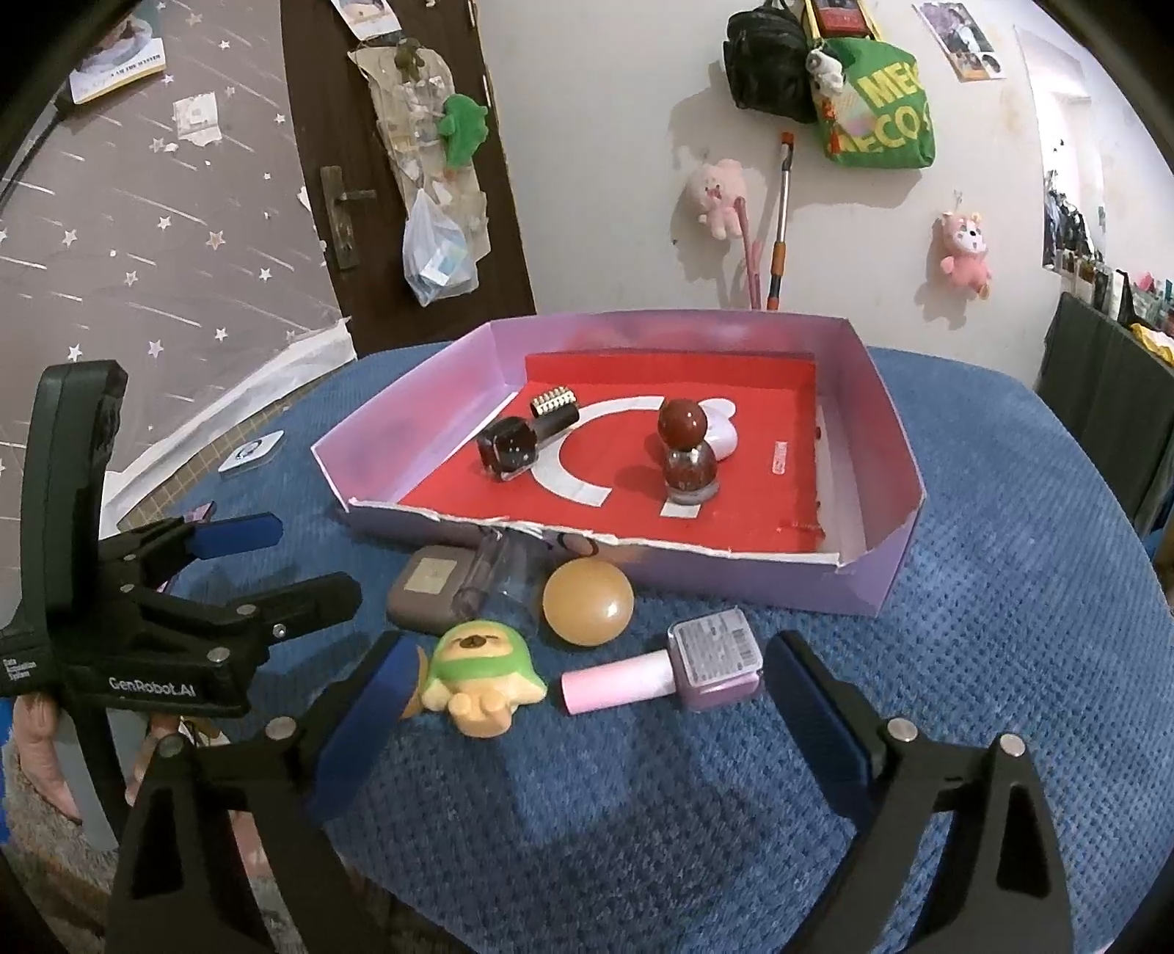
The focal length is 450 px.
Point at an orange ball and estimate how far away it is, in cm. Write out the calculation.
Location: (588, 602)
Endpoints: (554, 633), (621, 571)
Span in pixels = √((621 - 554)² + (633 - 571)²) = 91 px
Actual span ≈ 3.8 cm
Depth = focal length × actual span / span in pixels = 450 × 3.8 / 91 = 18.8 cm
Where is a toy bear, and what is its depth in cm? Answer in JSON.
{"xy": [481, 678], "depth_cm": 14.9}
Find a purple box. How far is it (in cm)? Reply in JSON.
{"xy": [872, 579], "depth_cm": 15.2}
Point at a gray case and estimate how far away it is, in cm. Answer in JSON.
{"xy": [431, 587], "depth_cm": 20.7}
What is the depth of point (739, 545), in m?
0.212
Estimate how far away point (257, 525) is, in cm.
19.6
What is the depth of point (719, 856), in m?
0.111
